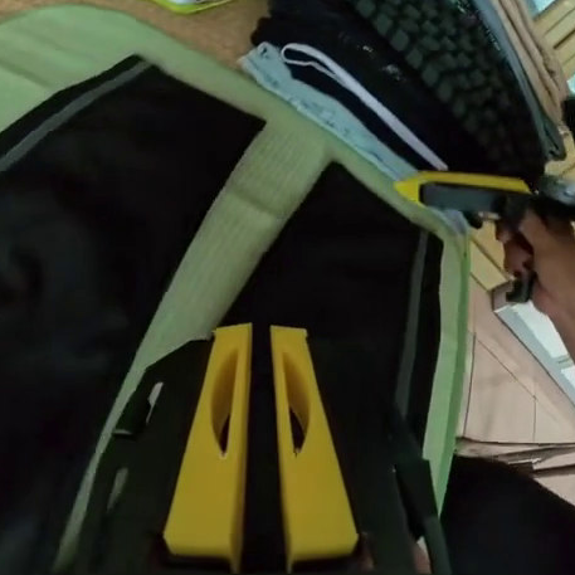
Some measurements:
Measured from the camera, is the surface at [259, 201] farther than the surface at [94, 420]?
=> yep
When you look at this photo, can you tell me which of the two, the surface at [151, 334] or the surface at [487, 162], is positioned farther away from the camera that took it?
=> the surface at [487, 162]
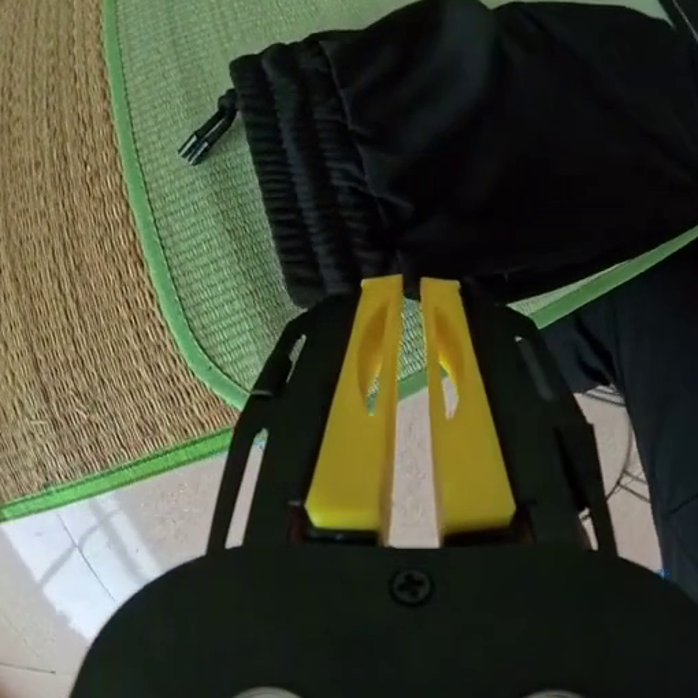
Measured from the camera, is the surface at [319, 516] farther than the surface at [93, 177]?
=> nope
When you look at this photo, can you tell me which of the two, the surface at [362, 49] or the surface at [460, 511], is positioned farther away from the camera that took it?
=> the surface at [362, 49]
